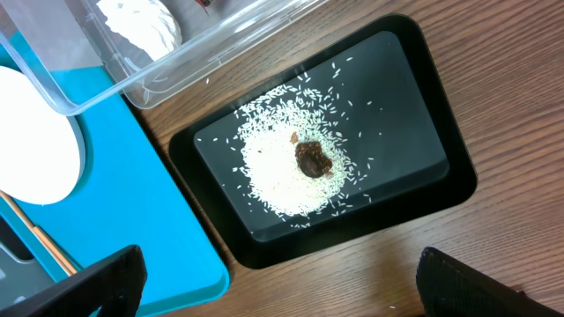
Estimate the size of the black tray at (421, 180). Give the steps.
True size ~ 28.5 cm
Edges: (195, 195), (447, 100)
Apparent size = sqrt((447 - 195)**2 + (195 - 100)**2) = 269 px
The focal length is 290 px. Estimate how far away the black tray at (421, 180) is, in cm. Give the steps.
Depth = focal length * true size / apparent size = 290 * 28.5 / 269 = 30.7 cm
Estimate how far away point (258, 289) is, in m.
0.407
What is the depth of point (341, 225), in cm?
33.7
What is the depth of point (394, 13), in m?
0.261
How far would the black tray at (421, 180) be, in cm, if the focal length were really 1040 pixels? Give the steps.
Depth = focal length * true size / apparent size = 1040 * 28.5 / 269 = 110.2 cm
